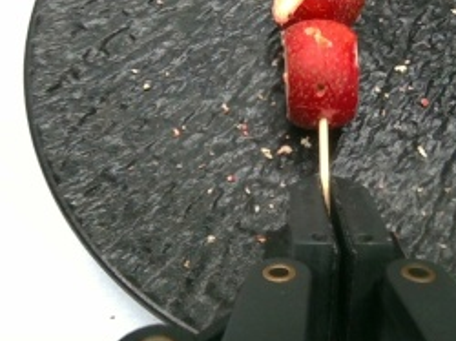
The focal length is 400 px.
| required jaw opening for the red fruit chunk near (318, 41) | 1.8 cm |
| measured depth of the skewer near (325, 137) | 10.5 cm |
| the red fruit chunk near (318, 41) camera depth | 9.6 cm |
